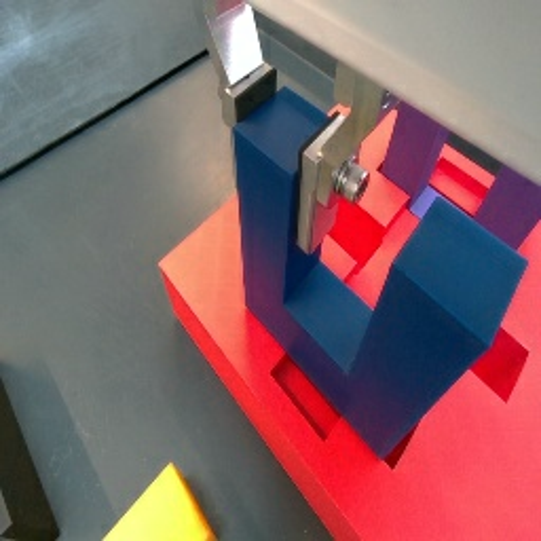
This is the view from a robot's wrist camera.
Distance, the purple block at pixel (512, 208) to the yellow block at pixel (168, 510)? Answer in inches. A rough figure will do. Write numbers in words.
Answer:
Ten inches.
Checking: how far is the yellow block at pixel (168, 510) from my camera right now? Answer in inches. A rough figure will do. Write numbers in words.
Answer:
Seven inches.
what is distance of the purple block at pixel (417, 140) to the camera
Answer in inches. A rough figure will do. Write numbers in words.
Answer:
Nine inches.
